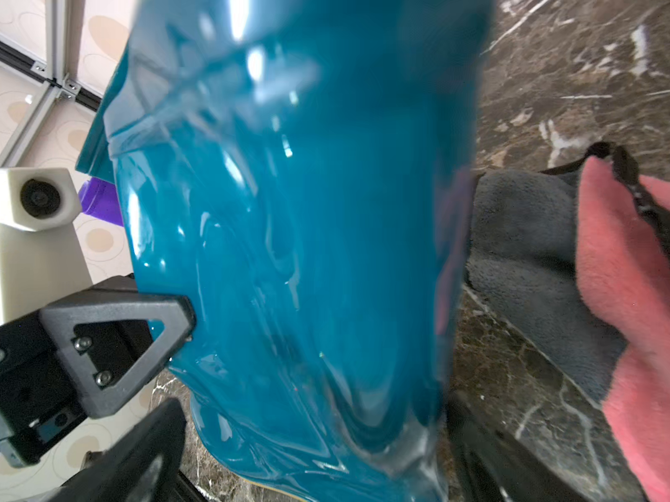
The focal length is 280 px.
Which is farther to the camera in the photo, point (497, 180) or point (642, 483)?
point (497, 180)

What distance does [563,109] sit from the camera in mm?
234

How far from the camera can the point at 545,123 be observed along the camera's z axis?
0.24 meters

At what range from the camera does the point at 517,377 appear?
201 mm

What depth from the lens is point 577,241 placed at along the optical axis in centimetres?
17.0

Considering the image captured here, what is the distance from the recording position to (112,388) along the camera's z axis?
0.14 meters

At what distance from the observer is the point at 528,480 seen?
64 mm

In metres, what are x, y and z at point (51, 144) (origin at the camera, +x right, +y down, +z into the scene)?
(-0.707, -0.248, 0.643)

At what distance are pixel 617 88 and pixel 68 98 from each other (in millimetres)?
1042

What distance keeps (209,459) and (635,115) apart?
58.4 centimetres

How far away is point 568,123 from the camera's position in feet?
0.75

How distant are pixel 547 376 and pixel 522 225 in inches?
3.61

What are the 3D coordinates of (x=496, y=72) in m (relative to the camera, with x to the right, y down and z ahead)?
(0.156, -0.163, 0.286)

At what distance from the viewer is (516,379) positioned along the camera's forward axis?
201 mm

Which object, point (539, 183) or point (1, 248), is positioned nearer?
point (1, 248)

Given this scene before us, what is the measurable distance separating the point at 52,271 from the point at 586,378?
30.7 cm

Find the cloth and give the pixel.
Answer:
(653, 304)
